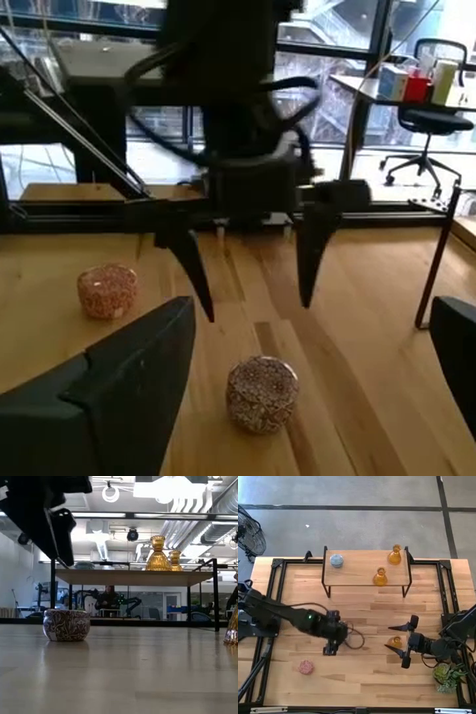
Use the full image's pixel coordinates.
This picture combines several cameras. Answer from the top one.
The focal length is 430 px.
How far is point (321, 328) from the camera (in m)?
0.498
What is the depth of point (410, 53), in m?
3.648
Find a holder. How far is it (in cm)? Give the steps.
Position in the image: (262, 392)
Opposite edges: (262, 356), (262, 434)
Apparent span = 434 - 356 = 78 px
Real span ≈ 6.5 cm
Distance = focal length · real span / apparent span = 430 · 6.5 / 78 = 35.8 cm
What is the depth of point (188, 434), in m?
0.358
